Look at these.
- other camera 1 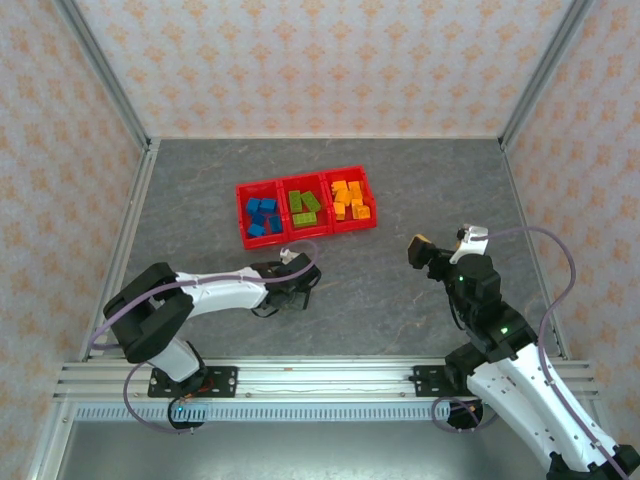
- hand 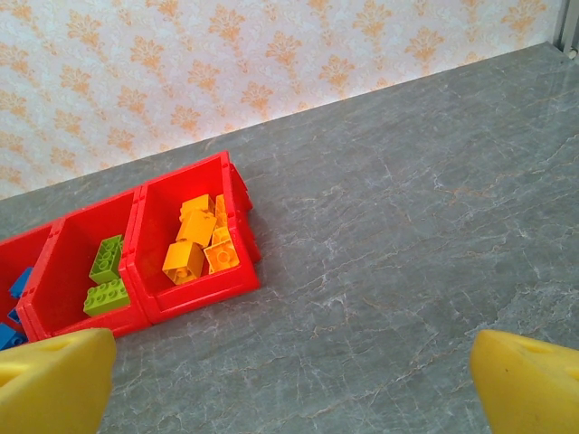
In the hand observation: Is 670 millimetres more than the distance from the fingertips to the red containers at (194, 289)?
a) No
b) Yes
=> b
